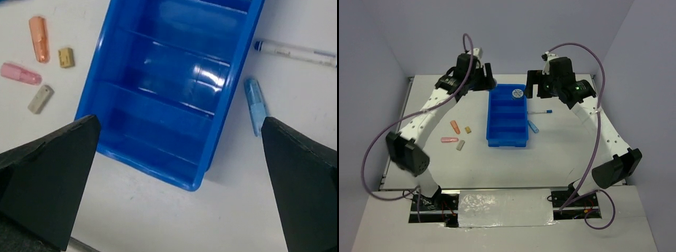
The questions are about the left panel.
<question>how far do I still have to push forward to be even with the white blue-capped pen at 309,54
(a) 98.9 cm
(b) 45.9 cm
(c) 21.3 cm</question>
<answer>c</answer>
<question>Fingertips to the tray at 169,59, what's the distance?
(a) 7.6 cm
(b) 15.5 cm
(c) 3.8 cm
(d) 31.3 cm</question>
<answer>d</answer>
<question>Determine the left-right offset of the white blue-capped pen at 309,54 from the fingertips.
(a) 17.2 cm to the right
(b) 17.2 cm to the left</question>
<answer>a</answer>
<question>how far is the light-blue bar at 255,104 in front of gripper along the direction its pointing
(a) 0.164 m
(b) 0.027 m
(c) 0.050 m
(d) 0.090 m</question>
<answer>a</answer>
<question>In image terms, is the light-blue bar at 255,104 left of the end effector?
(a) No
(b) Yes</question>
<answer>a</answer>
